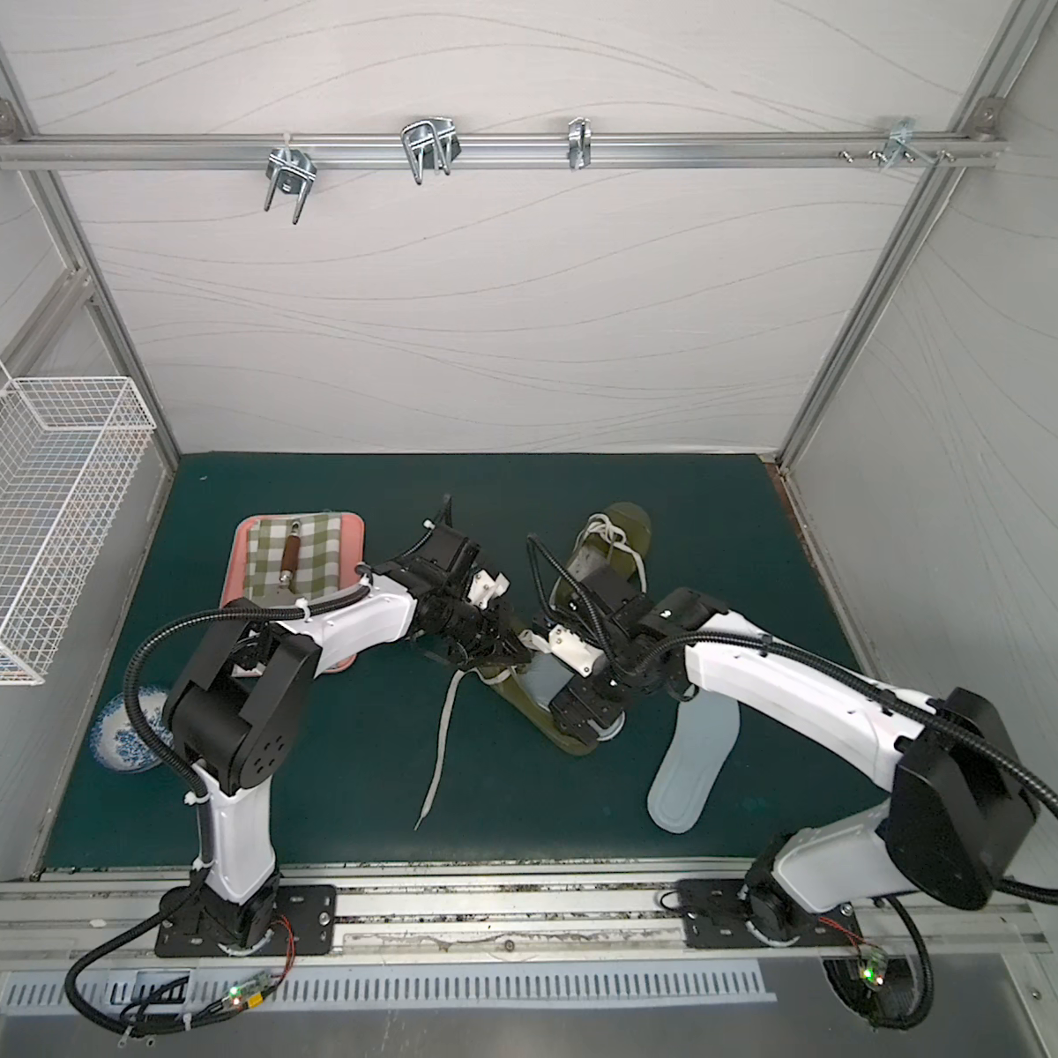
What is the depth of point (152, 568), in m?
1.074
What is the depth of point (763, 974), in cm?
72.3
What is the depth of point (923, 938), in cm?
73.0
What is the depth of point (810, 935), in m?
0.741
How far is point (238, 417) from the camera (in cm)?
117.6
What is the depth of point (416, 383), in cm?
114.7
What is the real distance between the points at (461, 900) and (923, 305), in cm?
102.5
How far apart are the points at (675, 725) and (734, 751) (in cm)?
8.2
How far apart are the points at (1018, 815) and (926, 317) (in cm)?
73.9
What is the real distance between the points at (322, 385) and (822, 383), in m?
0.877
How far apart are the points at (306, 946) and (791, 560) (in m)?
0.923
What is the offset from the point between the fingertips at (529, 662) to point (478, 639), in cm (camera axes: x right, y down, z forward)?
-7.2, -4.4, -6.8
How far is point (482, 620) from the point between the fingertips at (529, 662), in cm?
11.2
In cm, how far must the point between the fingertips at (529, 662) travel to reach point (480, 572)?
13.9
